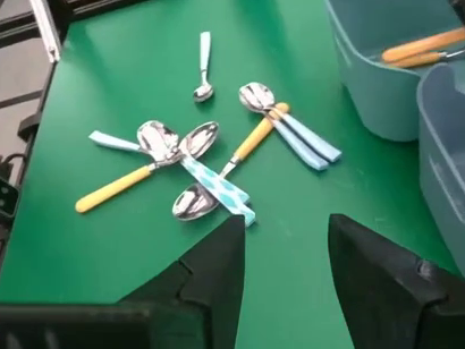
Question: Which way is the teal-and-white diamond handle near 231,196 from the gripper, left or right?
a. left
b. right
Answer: a

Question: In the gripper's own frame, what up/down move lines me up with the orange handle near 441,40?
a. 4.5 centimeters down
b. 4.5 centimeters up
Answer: b

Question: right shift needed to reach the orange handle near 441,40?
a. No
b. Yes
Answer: b

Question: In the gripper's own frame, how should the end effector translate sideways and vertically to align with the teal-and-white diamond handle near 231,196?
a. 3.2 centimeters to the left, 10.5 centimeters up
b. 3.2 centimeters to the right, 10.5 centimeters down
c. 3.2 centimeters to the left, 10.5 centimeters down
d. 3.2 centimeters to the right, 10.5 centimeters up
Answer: c

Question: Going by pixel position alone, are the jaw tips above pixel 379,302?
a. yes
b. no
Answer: a

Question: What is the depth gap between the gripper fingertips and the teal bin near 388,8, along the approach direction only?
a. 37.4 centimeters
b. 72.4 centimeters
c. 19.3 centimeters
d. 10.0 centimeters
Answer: a

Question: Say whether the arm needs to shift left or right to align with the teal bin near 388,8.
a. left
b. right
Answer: b

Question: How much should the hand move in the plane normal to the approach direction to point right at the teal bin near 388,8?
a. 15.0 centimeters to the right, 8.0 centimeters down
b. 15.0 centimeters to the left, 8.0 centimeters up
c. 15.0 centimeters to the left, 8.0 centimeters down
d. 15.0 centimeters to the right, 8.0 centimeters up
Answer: d

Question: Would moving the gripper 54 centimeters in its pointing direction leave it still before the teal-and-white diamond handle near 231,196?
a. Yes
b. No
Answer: b

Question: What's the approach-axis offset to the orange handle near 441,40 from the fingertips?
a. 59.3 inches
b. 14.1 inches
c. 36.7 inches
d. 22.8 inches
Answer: b

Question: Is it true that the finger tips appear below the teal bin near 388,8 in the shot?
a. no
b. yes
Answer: b

